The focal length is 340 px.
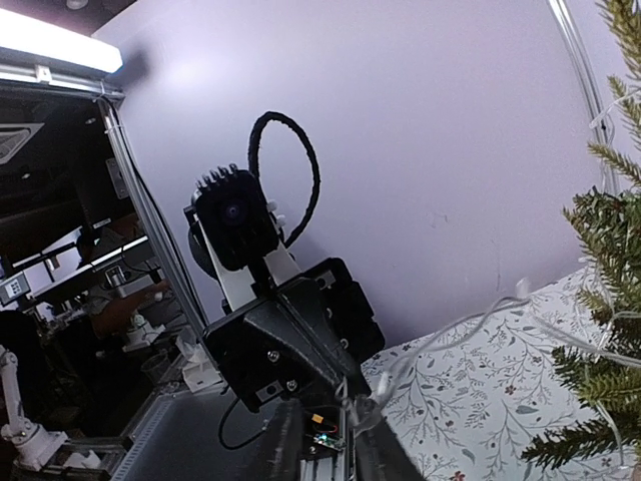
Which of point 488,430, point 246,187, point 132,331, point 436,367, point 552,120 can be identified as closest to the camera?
point 246,187

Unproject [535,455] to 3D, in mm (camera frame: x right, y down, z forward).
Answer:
(150, 152, 174)

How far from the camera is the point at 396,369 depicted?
23.40 inches

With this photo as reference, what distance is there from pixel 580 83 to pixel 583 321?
1.710ft

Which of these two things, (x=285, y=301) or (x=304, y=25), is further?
(x=304, y=25)

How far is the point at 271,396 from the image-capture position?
19.4cm

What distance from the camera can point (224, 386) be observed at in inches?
29.28

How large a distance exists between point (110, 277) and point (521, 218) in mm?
1008

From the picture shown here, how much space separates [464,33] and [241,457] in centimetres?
90.1

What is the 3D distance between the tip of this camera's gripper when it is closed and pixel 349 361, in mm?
39

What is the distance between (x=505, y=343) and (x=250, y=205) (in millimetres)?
538

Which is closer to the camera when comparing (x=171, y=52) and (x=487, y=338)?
(x=487, y=338)

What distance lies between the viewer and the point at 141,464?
526 millimetres

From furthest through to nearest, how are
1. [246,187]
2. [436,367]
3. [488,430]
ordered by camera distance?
1. [436,367]
2. [488,430]
3. [246,187]

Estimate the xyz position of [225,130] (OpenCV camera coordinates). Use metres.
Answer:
(-0.194, -0.218, 0.648)

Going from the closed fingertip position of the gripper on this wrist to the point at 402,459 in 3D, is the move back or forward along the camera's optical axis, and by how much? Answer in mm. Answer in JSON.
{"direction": "back", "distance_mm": 32}

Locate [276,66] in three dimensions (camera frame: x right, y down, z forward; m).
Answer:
(-0.089, -0.339, 0.611)

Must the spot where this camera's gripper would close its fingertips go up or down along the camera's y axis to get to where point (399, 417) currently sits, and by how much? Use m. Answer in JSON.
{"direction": "down", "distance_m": 0.224}

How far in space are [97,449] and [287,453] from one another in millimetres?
866

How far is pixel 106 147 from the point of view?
0.76 m

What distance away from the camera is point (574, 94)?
577 mm

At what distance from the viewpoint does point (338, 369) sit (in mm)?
130

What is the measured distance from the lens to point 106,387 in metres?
2.90

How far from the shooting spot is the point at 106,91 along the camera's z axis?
575mm

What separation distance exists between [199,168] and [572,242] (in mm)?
860

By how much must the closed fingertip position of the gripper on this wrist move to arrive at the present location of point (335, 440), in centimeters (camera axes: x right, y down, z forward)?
(1.8, 25.1, 36.1)

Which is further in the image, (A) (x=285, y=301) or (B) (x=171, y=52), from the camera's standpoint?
(B) (x=171, y=52)
